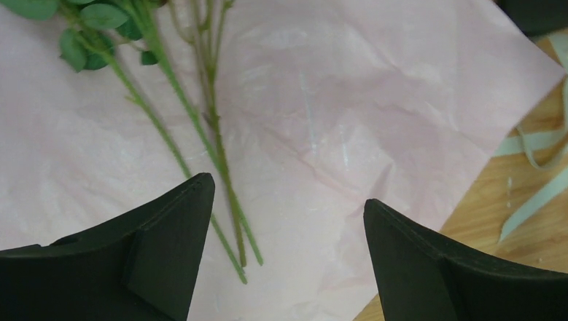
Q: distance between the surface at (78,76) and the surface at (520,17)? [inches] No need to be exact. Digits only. 18
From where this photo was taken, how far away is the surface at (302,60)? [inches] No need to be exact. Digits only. 12
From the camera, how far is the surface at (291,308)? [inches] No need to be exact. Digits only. 15
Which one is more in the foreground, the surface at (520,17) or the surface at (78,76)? surface at (78,76)
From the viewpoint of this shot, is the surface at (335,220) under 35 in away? yep
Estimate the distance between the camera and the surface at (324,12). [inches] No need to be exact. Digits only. 12
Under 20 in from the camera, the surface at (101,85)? yep
